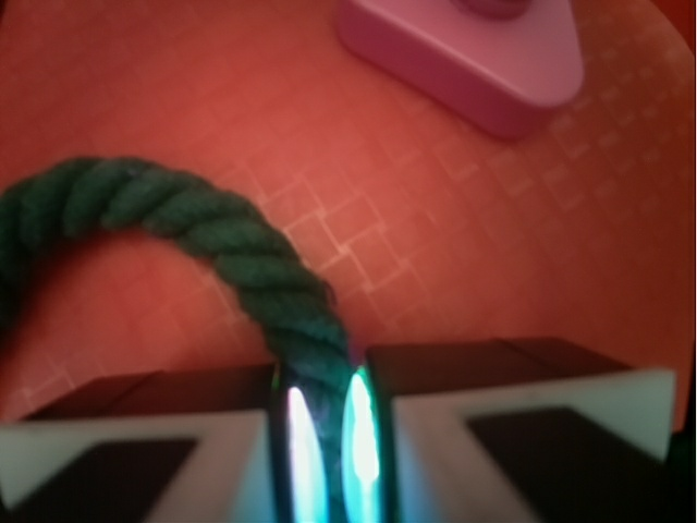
Work out how far pixel (627, 71) is from the camera's viewpoint. Tell me briefly.
3.5 in, roughly.
What's the distance to pixel (316, 44) from the camera position? Answer in a sentence.
Its depth is about 3.4 in.
Work out how far pixel (609, 81) is from the camera's viewpoint. Answer in a sentence.
That's 3.5 in.
